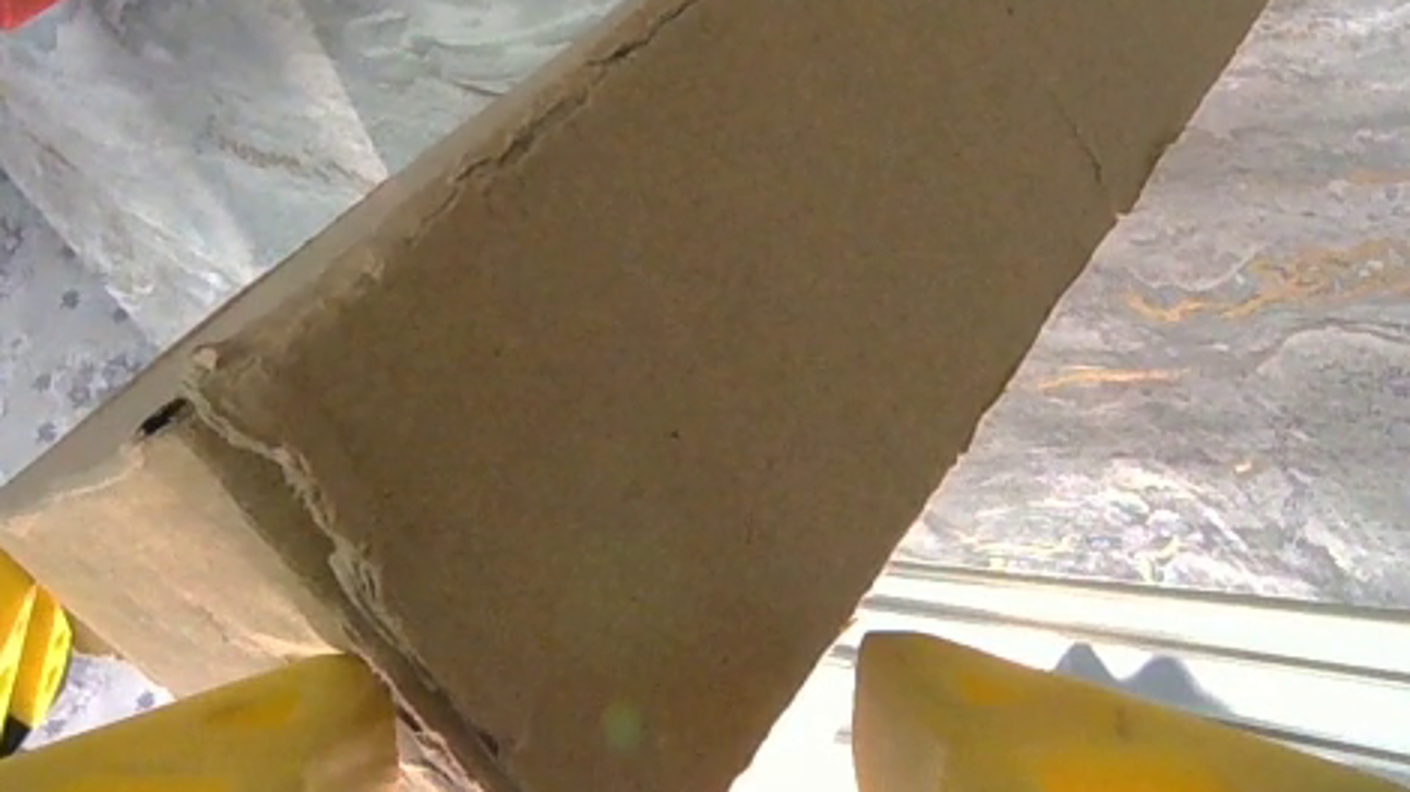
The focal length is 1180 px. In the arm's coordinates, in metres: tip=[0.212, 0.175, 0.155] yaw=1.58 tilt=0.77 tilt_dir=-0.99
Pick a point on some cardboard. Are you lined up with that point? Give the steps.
Cardboard: pixel (574, 436)
Spot straight below the gripper: (629, 694)
Gap right in the image ≈ -0.010 m
Gap up in the image ≈ 0.021 m
Image right, in the arm's axes = (cos(yaw), sin(yaw)) = (cos(1.58), sin(1.58)) = (-0.009, 1.000)
Image up, in the arm's axes = (-sin(yaw), cos(yaw)) = (-1.000, -0.009)
Move = gap right × image right + gap up × image up = -0.010 × (-0.009, 1.000) + 0.021 × (-1.000, -0.009) = (-0.021, -0.010) m
Goal = tip + move = (0.212, 0.175) + (-0.021, -0.010) = (0.191, 0.165) m
Length of the move = √((-0.021)² + (-0.010)²) = 0.023 m
Lined up (within 0.02 m)? 0.023 ≥ 0.02, so no
